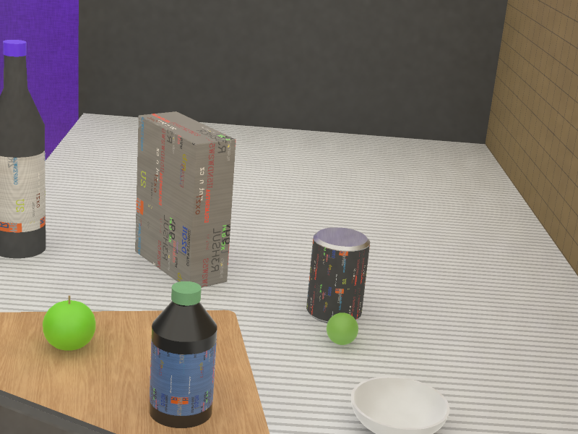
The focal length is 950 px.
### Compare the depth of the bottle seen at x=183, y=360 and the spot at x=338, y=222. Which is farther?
the spot at x=338, y=222

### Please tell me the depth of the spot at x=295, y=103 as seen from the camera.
2.10m

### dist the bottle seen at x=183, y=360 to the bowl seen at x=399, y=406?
0.25m

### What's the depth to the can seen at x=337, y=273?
1.21m

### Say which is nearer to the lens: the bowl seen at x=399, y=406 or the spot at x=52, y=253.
the bowl seen at x=399, y=406

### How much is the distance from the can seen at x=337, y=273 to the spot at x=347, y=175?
0.65m

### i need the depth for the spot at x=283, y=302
1.28m

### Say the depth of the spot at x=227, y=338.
1.17m

